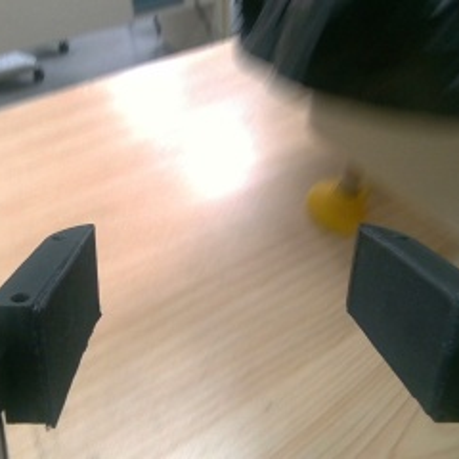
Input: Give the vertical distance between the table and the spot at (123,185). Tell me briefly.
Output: Its height is 0 inches.
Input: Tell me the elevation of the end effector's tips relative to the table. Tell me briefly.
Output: I'd estimate 5 inches.
